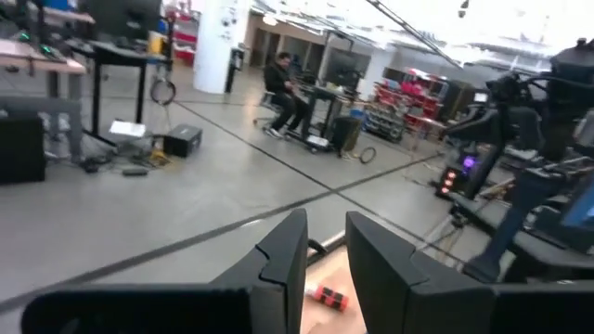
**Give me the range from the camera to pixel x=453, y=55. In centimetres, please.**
487.4

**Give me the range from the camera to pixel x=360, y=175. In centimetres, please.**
372.8

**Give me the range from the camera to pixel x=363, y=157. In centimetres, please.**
439.2

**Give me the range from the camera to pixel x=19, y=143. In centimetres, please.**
200.0

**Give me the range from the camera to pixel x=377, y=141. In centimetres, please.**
530.4

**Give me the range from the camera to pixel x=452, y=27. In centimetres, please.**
471.1

